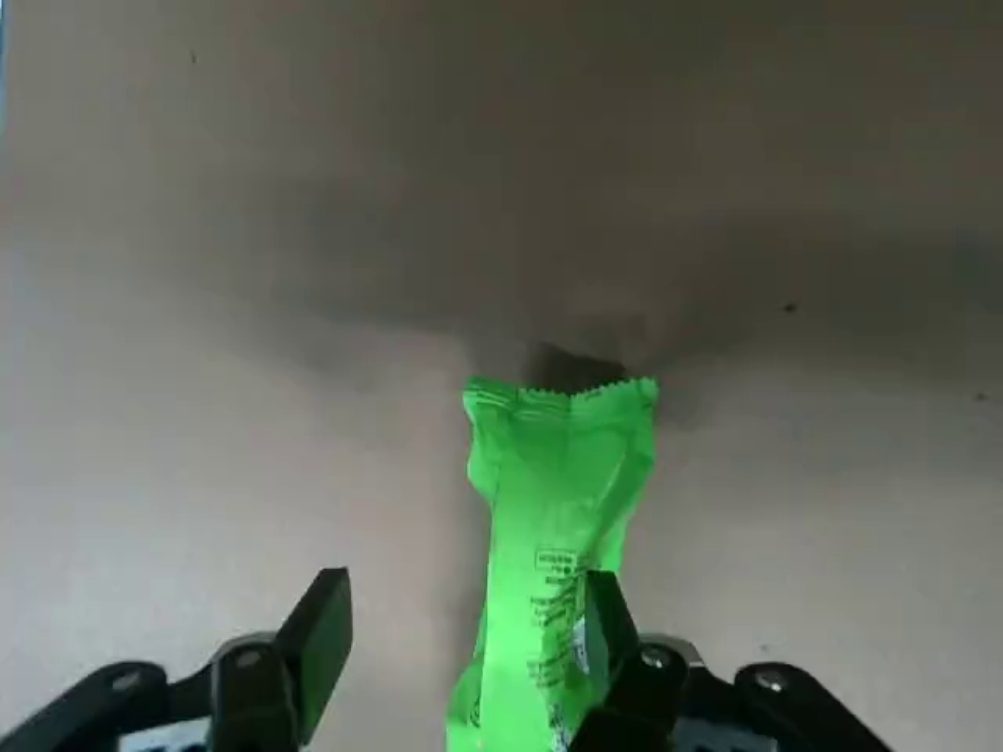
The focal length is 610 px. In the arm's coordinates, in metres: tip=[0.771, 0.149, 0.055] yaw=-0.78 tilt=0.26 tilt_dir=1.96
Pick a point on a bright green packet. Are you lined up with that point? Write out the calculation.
Bright green packet: at (561, 462)
Where the gripper would land: (509, 543)
Offset right in the image ≈ 0.024 m
Offset up in the image ≈ 0.035 m
Image right, in the arm's axes = (cos(yaw), sin(yaw)) = (cos(-0.78), sin(-0.78)) = (0.711, -0.703)
Image up, in the arm's axes = (-sin(yaw), cos(yaw)) = (0.703, 0.711)
Move = offset right × image right + offset up × image up = 0.024 × (0.711, -0.703) + 0.035 × (0.703, 0.711) = (0.042, 0.008) m
New position = tip + move = (0.771, 0.149) + (0.042, 0.008) = (0.813, 0.157) m
Length of the move = √(0.042² + 0.008²) = 0.043 m
Lined up (within 0.02 m)? 0.043 ≥ 0.02, so no
